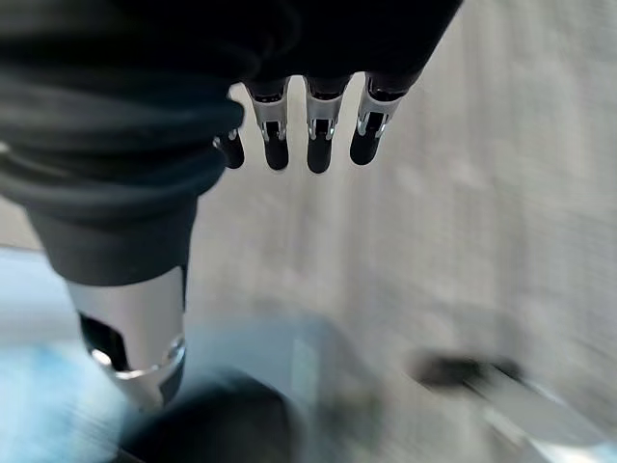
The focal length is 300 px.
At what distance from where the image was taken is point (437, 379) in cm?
58.4

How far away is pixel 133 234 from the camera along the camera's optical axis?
5.8 centimetres

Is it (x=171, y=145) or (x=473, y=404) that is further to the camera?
(x=473, y=404)

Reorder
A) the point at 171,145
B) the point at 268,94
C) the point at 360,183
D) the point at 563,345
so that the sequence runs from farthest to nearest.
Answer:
the point at 360,183
the point at 563,345
the point at 268,94
the point at 171,145

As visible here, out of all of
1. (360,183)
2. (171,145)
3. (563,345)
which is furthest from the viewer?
(360,183)

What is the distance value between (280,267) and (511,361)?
49.9 centimetres

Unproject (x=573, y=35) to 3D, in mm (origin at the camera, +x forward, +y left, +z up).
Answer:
(629, -590, 445)

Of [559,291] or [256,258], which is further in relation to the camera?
[256,258]

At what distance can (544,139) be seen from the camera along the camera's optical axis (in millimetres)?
610

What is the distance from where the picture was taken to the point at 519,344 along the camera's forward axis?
0.56 meters

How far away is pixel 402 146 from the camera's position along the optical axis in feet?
2.31

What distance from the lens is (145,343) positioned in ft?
0.27

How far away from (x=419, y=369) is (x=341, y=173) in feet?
1.52

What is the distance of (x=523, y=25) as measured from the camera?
26.33 inches

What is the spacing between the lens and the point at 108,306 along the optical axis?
69 millimetres

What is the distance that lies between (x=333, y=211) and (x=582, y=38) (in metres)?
0.63

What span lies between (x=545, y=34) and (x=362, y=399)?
870 millimetres

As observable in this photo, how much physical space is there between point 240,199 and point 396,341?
0.53m

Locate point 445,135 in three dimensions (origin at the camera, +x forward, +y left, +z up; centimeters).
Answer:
(67.7, -33.7, 24.5)

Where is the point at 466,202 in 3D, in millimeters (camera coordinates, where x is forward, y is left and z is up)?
(634, -357, 91)

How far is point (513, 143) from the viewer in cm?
62.8

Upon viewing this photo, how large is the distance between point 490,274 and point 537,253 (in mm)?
90

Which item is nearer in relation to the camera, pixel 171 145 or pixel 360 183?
pixel 171 145
